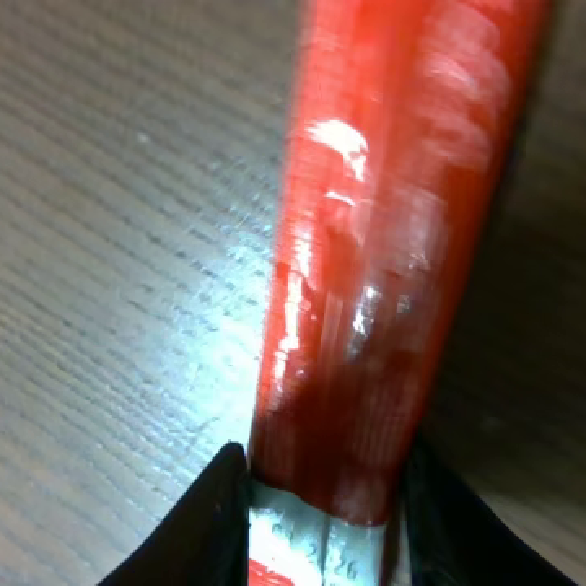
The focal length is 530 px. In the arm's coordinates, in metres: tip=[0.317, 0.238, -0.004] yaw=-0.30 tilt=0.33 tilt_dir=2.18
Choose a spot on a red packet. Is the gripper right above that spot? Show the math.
Red packet: at (412, 64)
Going straight down, the gripper lands at: (311, 484)
Offset right in the image ≈ 0.015 m
Offset up in the image ≈ 0.070 m
Image right, in the arm's axes = (cos(yaw), sin(yaw)) = (cos(-0.30), sin(-0.30)) = (0.955, -0.296)
Image up, in the arm's axes = (-sin(yaw), cos(yaw)) = (0.296, 0.955)
Move = offset right * image right + offset up * image up = 0.015 * (0.955, -0.296) + 0.070 * (0.296, 0.955) = (0.035, 0.062) m
New position = tip + move = (0.317, 0.238) + (0.035, 0.062) = (0.352, 0.300) m
Length of the move = sqrt(0.035^2 + 0.062^2) = 0.071 m
Lined up (within 0.02 m)? 0.071 >= 0.02, so no
